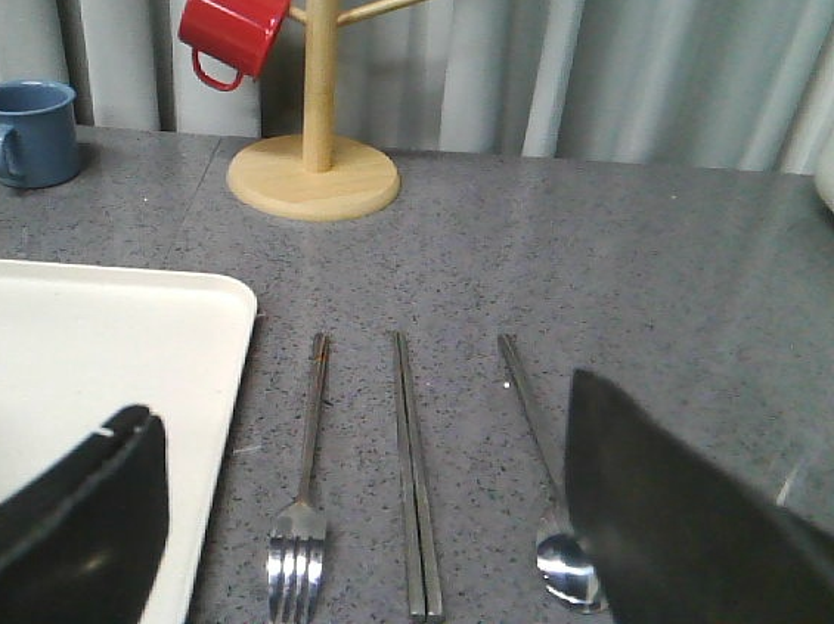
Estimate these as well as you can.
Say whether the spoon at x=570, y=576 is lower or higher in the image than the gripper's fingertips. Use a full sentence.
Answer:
In the image, the spoon at x=570, y=576 appears lower than the gripper's fingertips.
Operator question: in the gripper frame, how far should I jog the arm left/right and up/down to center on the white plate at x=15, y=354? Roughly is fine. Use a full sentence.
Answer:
Move the gripper 20 centimetres to the left and 13 centimetres down.
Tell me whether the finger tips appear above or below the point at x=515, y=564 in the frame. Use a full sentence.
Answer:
In the frame, the finger tips are above the point at x=515, y=564.
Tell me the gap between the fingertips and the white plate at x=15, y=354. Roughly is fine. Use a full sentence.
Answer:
The gap from the gripper tips to the white plate at x=15, y=354 is around 36 centimetres.
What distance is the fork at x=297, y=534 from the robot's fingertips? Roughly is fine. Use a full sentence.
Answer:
The separation between the fingertips and the fork at x=297, y=534 measures 23 centimetres.
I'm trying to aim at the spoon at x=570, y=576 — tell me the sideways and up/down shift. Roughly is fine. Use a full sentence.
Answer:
Getting the TCP in line with the spoon at x=570, y=576 takes 9 centimetres to the right and 17 centimetres down.
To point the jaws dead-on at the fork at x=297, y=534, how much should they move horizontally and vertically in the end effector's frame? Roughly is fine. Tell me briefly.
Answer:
Shift 3 centimetres to the left and 16 centimetres down.
